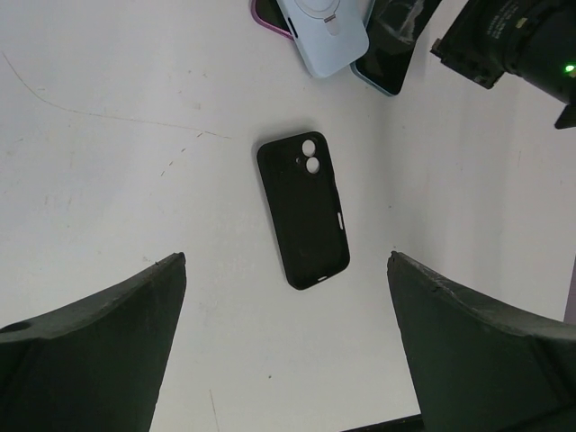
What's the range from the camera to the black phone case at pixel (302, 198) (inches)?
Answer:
13.9
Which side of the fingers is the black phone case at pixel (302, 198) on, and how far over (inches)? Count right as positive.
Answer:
0.7
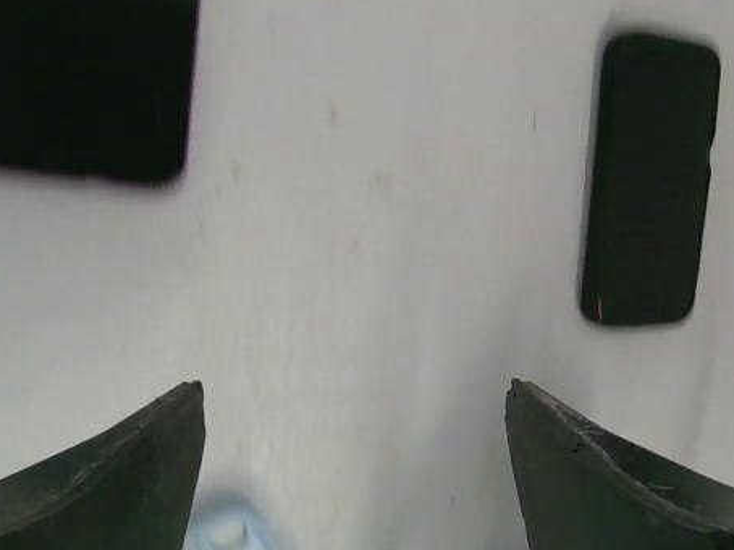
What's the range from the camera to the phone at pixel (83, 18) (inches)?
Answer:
8.1
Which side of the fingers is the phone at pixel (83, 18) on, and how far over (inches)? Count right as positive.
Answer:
-3.5
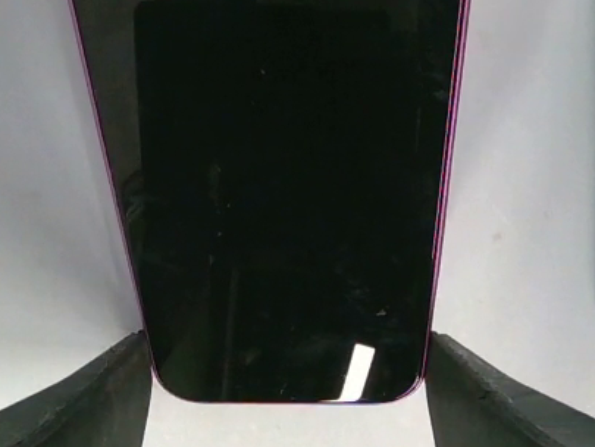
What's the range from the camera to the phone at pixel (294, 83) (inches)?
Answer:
4.4
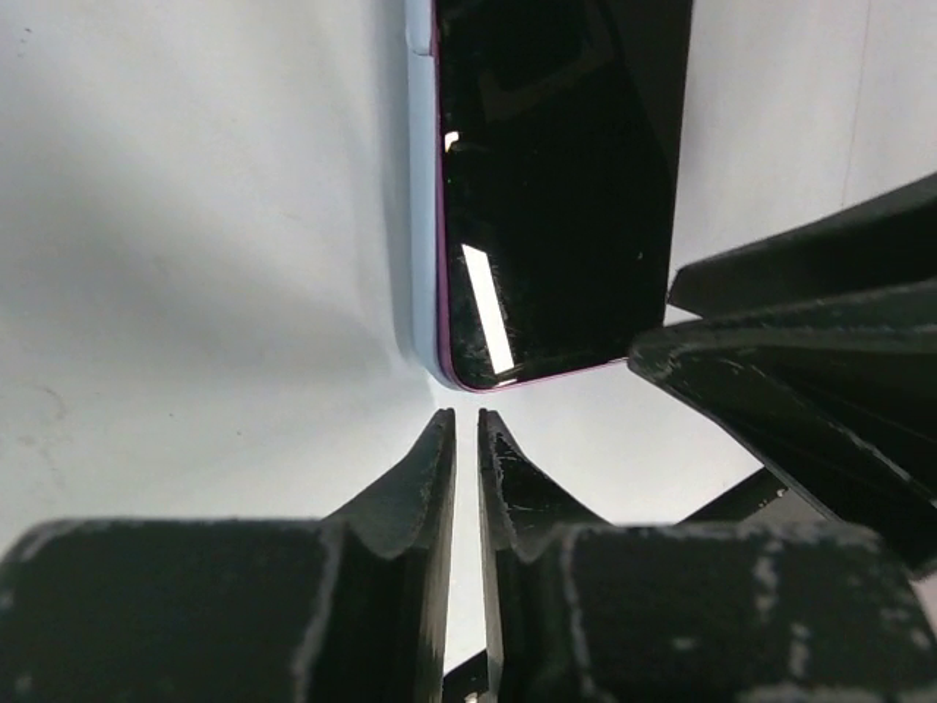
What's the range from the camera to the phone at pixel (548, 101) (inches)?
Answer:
5.2
